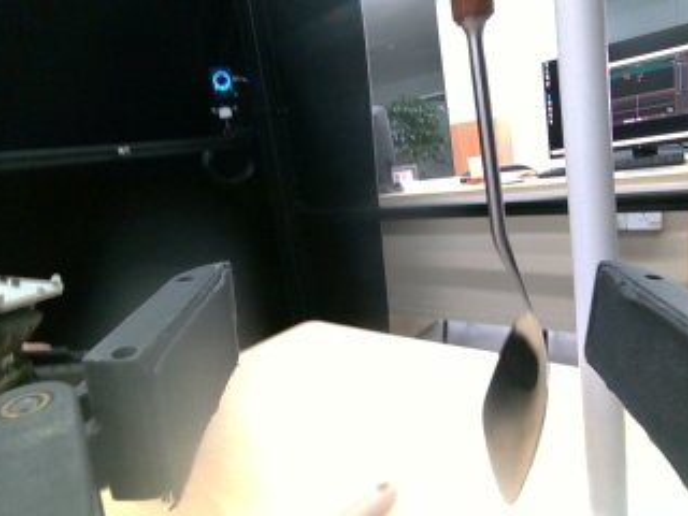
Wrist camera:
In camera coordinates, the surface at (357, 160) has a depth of 144 cm.
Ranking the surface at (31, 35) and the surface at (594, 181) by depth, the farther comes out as the surface at (31, 35).
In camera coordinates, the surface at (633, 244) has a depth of 127 cm.
